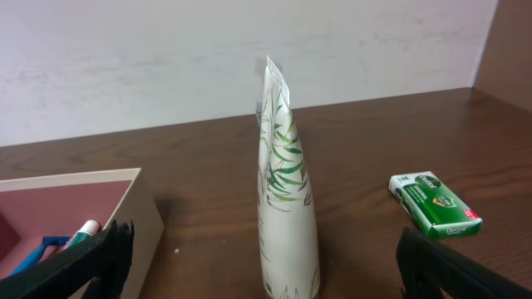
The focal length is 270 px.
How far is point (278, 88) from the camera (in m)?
0.152
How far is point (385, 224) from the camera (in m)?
0.308
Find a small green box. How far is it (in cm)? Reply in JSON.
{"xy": [444, 217], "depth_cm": 27.4}
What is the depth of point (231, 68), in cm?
54.8
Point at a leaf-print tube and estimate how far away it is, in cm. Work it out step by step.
Pixel: (287, 217)
Edge pixels: (259, 180), (308, 177)
Size in pixels = sqrt((308 - 259)^2 + (180 - 177)^2) = 49 px
Real size: about 3.2 cm
Distance = focal length * real size / size in pixels = 270 * 3.2 / 49 = 17.6 cm
